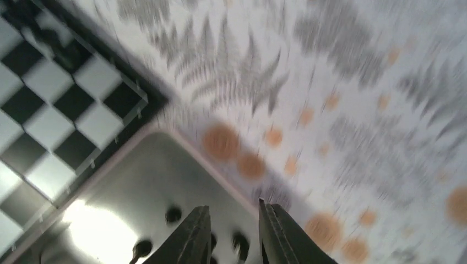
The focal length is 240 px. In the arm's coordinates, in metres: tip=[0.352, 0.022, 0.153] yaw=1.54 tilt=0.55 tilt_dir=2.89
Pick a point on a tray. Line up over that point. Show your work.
Tray: pixel (126, 176)
Where the gripper would land: (222, 180)
Gap right in the picture ≈ -0.093 m
Gap up in the picture ≈ 0.005 m
Picture right, in the arm's axes = (cos(yaw), sin(yaw)) = (cos(1.54), sin(1.54)) = (0.031, 1.000)
Picture up, in the arm's axes = (-sin(yaw), cos(yaw)) = (-1.000, 0.031)
Move = gap right × picture right + gap up × picture up = -0.093 × (0.031, 1.000) + 0.005 × (-1.000, 0.031) = (-0.008, -0.093) m
New position = tip + move = (0.352, 0.022) + (-0.008, -0.093) = (0.344, -0.071) m
Distance to move = √((-0.008)² + (-0.093)²) = 0.093 m
Lined up before the move (within 0.02 m)? 0.093 ≥ 0.02, so no
